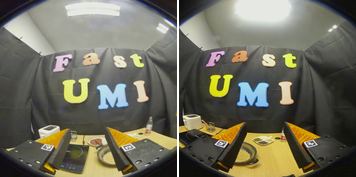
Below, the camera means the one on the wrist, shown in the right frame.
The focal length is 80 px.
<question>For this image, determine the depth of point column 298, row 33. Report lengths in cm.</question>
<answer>roughly 157.3 cm</answer>
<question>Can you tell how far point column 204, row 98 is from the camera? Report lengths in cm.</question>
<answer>roughly 77.8 cm</answer>
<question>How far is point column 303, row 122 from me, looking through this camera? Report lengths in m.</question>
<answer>roughly 0.757 m</answer>
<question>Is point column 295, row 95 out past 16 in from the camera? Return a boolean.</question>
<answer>true</answer>
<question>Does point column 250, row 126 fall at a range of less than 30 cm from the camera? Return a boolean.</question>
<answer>false</answer>
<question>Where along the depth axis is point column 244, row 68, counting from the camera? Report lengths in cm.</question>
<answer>roughly 92.9 cm</answer>
